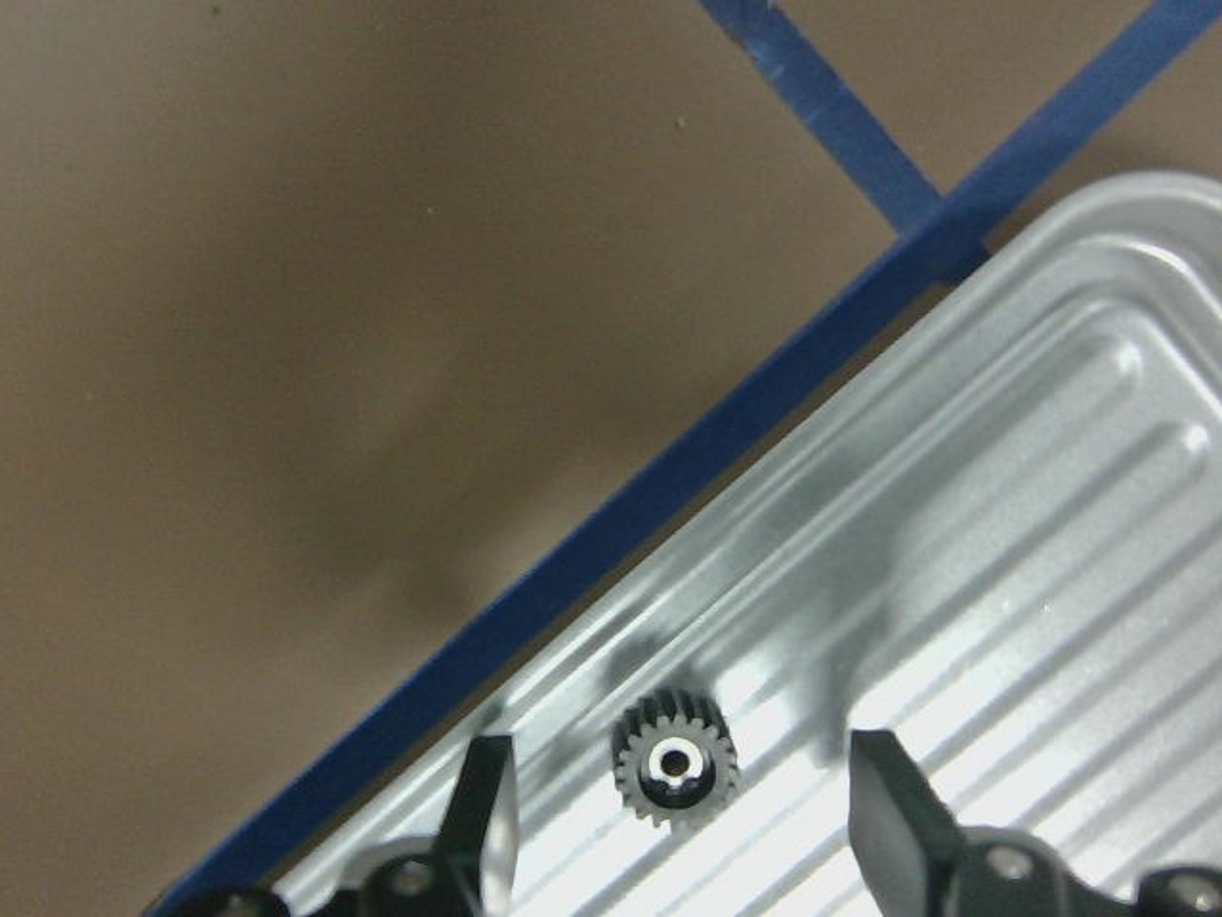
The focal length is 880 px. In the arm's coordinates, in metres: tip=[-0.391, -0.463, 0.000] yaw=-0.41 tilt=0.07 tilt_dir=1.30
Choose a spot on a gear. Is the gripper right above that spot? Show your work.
Gear: at (673, 749)
Where the gripper would land: (682, 784)
Offset right in the picture ~ -0.002 m
Offset up in the picture ~ 0.008 m
Picture right, in the arm's axes = (cos(yaw), sin(yaw)) = (cos(-0.41), sin(-0.41)) = (0.917, -0.399)
Picture up, in the arm's axes = (-sin(yaw), cos(yaw)) = (0.399, 0.917)
Move = offset right * picture right + offset up * picture up = -0.002 * (0.917, -0.399) + 0.008 * (0.399, 0.917) = (0.001, 0.008) m
Goal = tip + move = (-0.391, -0.463) + (0.001, 0.008) = (-0.390, -0.455) m
Distance to move = sqrt(0.001**2 + 0.008**2) = 0.008 m
Lined up (within 0.02 m)? 0.008 < 0.02, so yes
